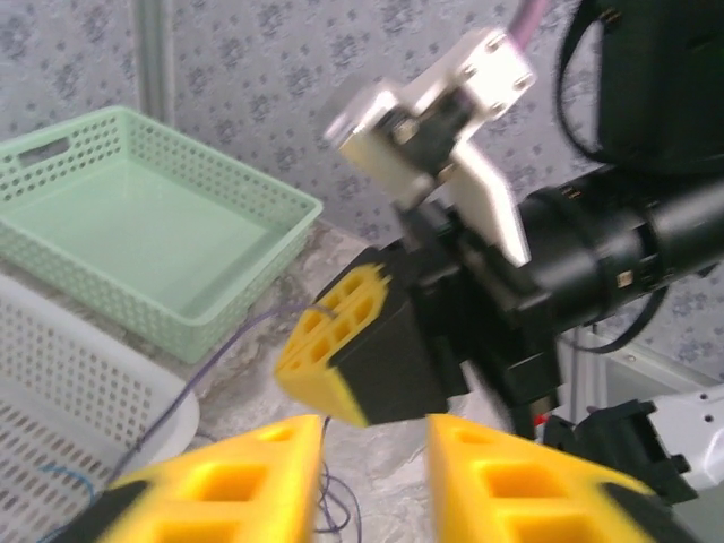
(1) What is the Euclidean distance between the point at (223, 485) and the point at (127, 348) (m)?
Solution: Around 0.308 meters.
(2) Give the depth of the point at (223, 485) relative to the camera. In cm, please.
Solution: 7.3 centimeters or so.
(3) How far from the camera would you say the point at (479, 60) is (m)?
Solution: Looks like 0.119 meters.
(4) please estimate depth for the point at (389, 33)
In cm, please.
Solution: 56.6 centimeters, roughly.
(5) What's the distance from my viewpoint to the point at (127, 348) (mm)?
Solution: Roughly 335 millimeters from the viewpoint.
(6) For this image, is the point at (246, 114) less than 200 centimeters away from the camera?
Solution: Yes.
